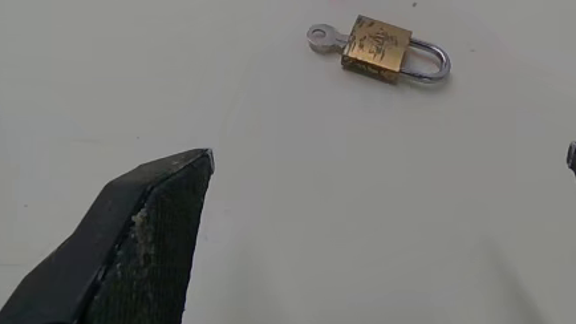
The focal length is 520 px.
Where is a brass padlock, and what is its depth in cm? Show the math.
Pixel: (374, 49)
Endpoints: (310, 28), (449, 72)
Span in the image = sqrt((449 - 310)**2 + (72 - 28)**2) = 146 px
Real span ~ 5.9 cm
Depth = focal length * real span / span in the image = 520 * 5.9 / 146 = 21.0 cm
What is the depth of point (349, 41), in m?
0.208
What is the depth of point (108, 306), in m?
0.061
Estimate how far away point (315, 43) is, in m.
0.210
